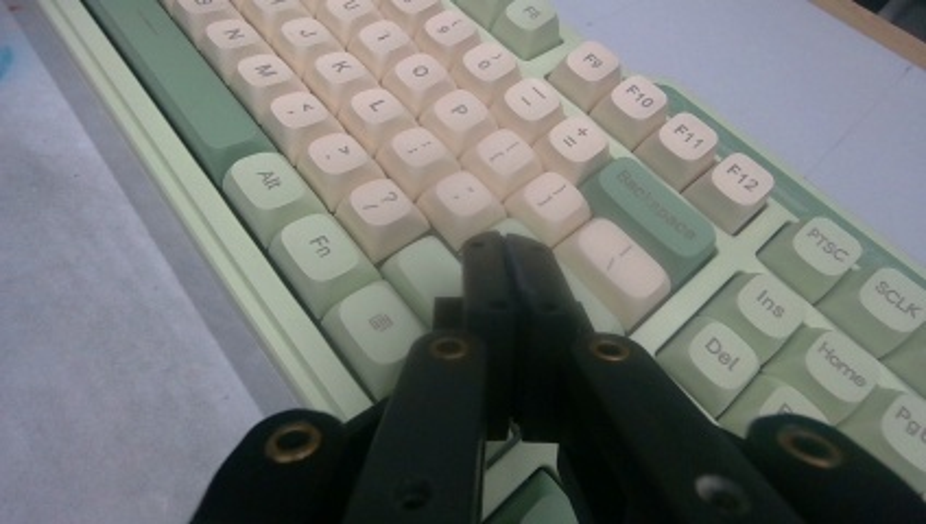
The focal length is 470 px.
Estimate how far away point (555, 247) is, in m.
0.120
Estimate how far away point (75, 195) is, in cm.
13.5
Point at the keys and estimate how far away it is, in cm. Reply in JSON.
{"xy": [459, 201], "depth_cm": 11.9}
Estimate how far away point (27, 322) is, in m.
0.116
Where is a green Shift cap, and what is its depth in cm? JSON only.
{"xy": [422, 271], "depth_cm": 10.7}
